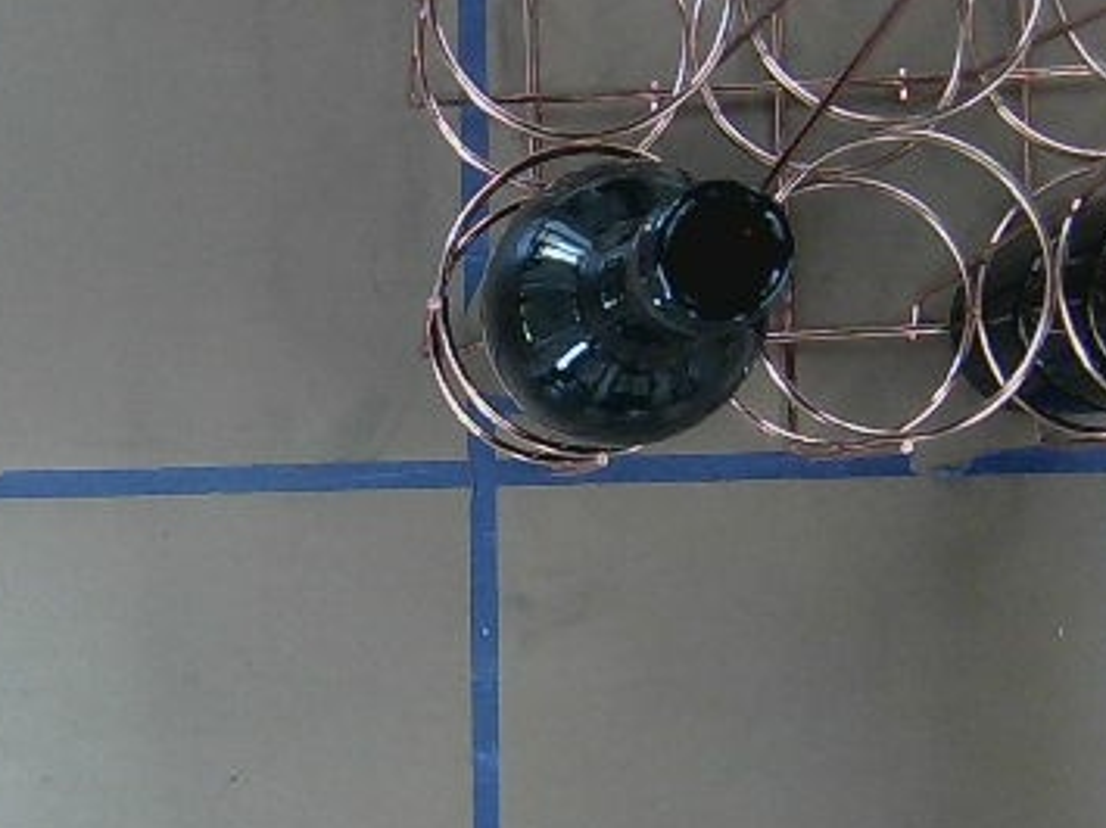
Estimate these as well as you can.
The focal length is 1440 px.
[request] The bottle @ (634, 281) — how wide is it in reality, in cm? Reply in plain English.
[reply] Width-wise, the bottle @ (634, 281) comes in at 6.9 cm.
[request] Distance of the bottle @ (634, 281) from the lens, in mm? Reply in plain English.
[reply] The z-distance from the camera to the bottle @ (634, 281) is 280 mm.
